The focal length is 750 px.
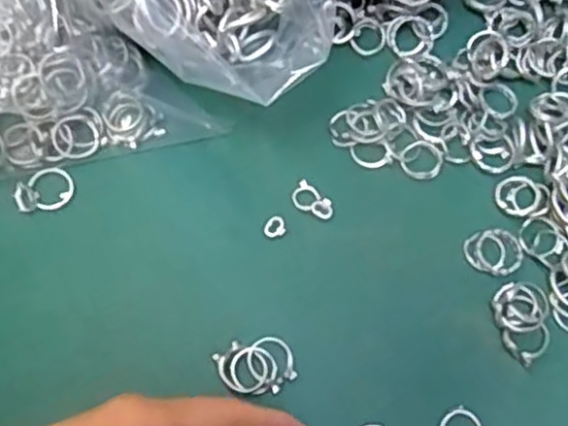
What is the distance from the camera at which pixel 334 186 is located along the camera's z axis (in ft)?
1.250

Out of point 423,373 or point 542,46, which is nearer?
point 423,373

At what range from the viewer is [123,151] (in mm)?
390

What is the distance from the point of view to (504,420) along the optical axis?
1.104 feet

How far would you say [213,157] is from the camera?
1.277 feet

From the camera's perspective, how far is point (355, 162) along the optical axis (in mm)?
386

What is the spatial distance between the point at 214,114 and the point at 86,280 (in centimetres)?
10.9

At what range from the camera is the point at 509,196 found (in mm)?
374

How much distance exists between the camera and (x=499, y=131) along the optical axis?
0.385 meters

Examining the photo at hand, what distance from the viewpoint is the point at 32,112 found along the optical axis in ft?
1.253

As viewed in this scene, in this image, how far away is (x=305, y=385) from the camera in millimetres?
344

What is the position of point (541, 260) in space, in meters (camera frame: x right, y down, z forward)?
(0.126, 0.023, 0.362)

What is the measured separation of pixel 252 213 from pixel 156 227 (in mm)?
48

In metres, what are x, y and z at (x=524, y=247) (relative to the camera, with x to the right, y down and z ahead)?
(0.119, 0.017, 0.364)

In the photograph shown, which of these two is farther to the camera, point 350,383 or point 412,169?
point 412,169

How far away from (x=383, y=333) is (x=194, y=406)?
11.2 centimetres

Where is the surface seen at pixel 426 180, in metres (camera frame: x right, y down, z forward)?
(0.073, -0.017, 0.379)

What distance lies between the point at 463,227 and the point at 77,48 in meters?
0.215

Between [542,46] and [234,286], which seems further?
[542,46]

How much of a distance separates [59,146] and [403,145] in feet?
0.574

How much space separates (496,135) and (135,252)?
19.2cm
